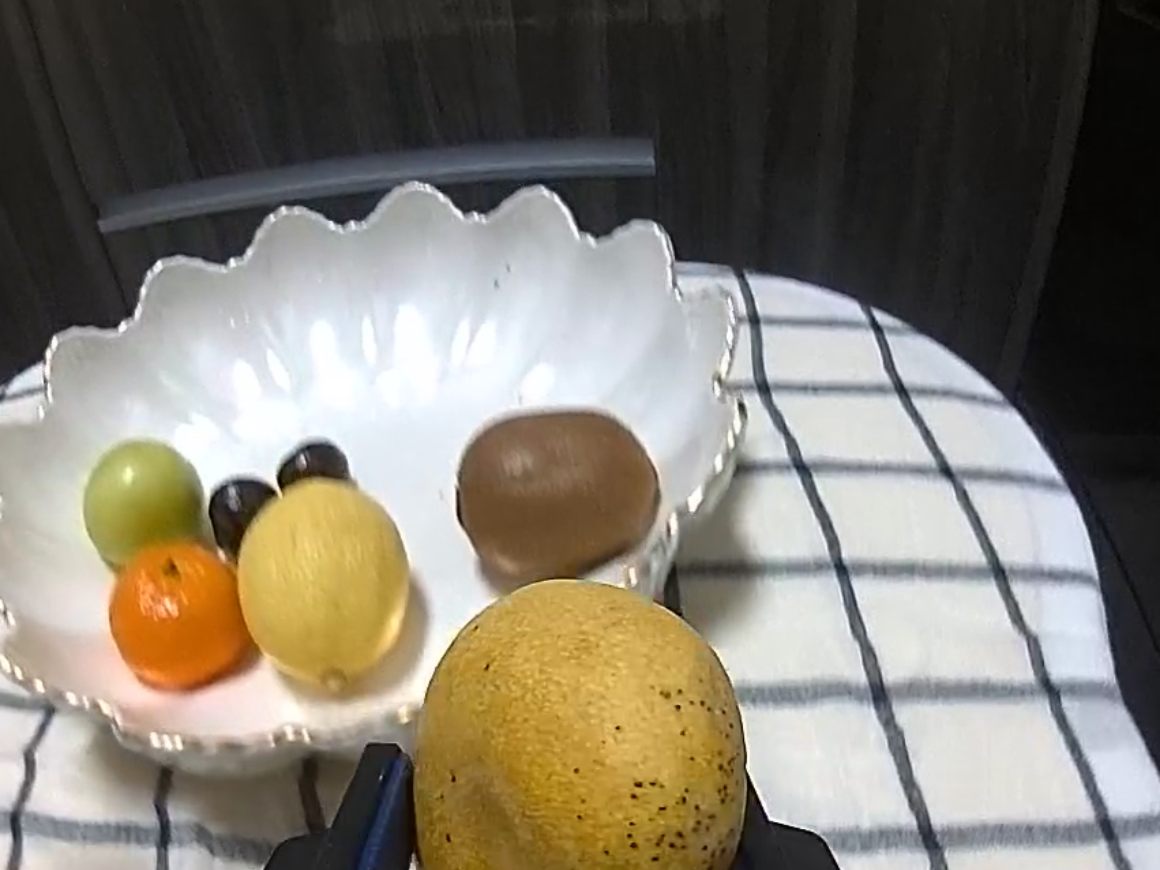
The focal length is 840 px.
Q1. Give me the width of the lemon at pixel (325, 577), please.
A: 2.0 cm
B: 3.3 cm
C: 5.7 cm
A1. C

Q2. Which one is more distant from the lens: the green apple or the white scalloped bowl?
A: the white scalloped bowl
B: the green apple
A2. A

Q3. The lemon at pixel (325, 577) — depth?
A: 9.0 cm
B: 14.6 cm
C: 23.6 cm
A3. C

